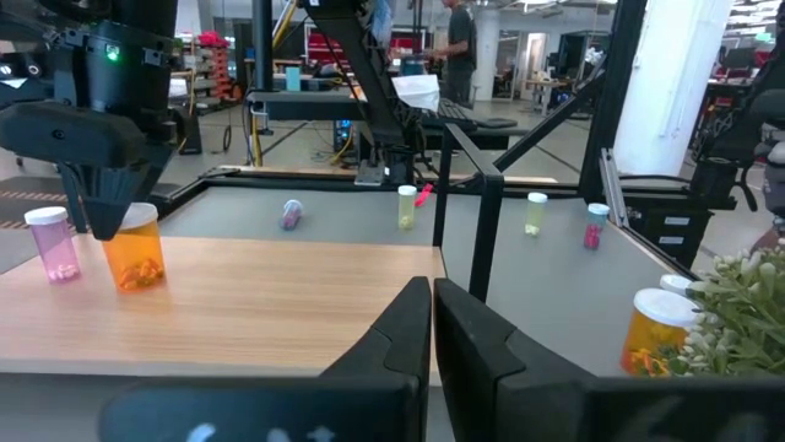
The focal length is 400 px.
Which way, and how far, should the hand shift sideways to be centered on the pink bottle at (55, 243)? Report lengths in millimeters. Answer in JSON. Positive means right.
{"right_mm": -311}
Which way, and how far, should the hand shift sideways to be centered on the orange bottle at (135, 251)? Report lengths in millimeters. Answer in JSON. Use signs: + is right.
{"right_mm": -237}
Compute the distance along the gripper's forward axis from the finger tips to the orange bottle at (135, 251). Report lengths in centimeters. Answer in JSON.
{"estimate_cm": 21.6}
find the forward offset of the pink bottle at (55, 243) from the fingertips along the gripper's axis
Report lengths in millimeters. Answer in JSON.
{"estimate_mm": 222}
